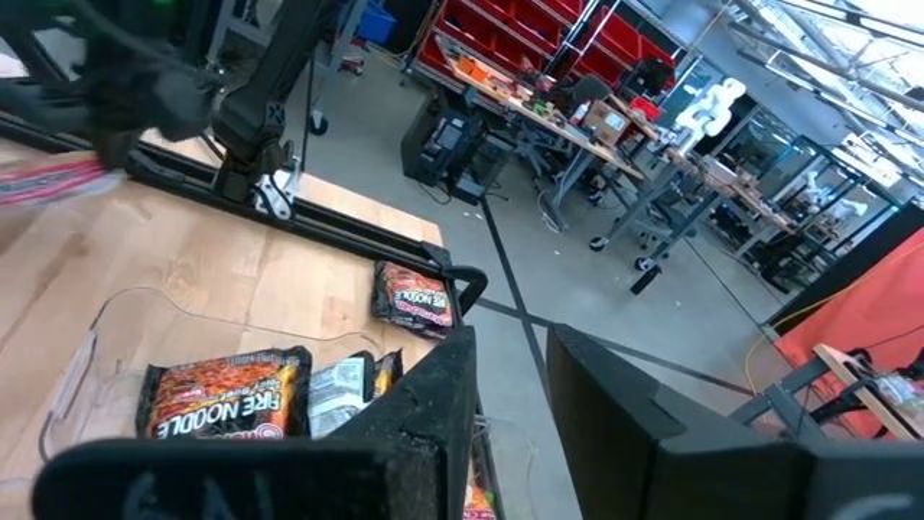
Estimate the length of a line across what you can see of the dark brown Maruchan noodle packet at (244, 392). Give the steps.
True size ≈ 15.1 cm
Opposite edges: (142, 392), (306, 392)
Size in the image = 306 − 142 = 164 px
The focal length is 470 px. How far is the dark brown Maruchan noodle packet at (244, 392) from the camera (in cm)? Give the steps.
Distance = focal length × true size / size in the image = 470 × 15.1 / 164 = 43.3 cm
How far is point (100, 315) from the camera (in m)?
0.474
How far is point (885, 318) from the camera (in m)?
3.677
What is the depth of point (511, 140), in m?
3.139
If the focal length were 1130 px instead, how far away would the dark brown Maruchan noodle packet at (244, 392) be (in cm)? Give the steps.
Distance = focal length × true size / size in the image = 1130 × 15.1 / 164 = 104.0 cm
